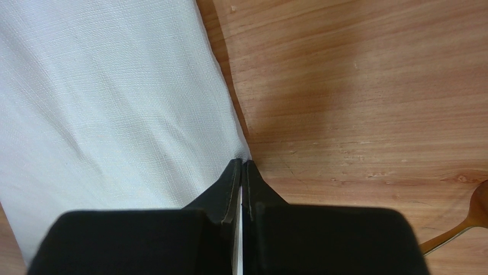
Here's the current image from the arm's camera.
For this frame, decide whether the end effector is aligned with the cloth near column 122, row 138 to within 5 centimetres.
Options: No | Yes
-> No
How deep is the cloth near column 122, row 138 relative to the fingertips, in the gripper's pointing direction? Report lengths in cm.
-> 2.3 centimetres
